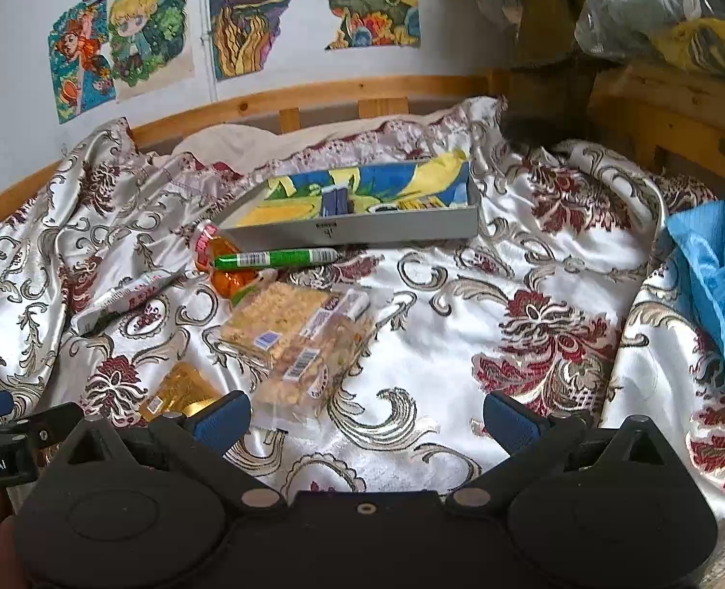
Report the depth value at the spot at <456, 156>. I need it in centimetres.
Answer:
54.5 cm.
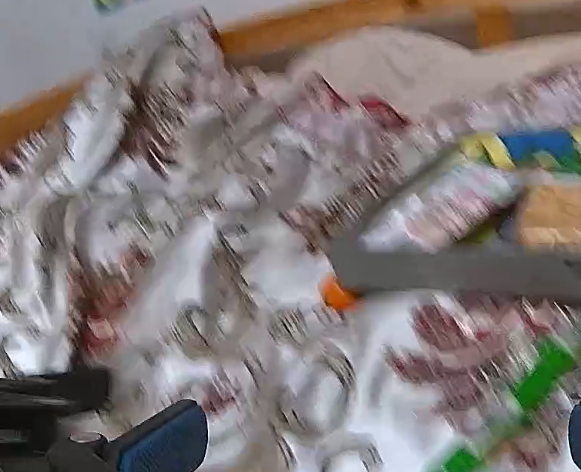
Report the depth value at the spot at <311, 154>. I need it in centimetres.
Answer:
67.1 cm.
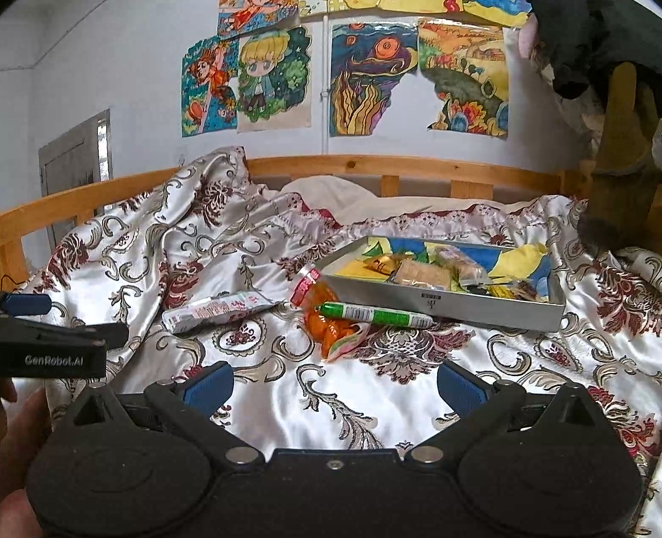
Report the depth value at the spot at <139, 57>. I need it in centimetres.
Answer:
92.4 cm.
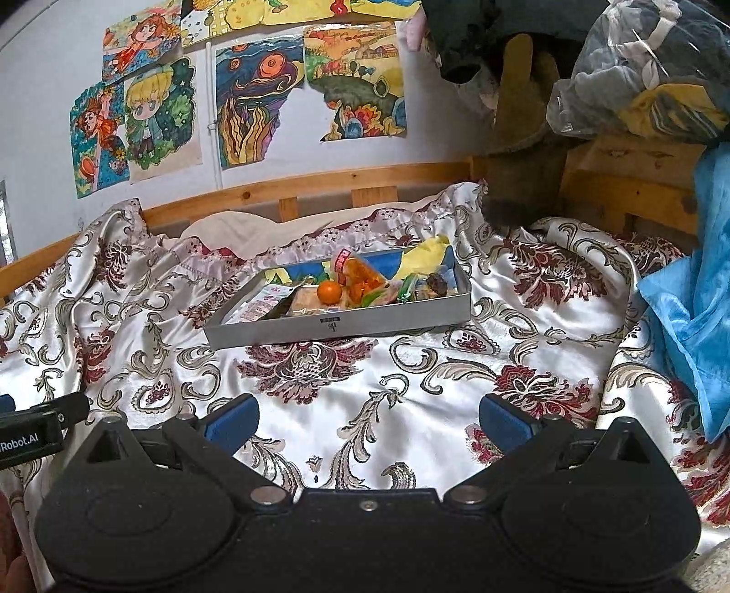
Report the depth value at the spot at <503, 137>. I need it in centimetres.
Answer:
46.3 cm.
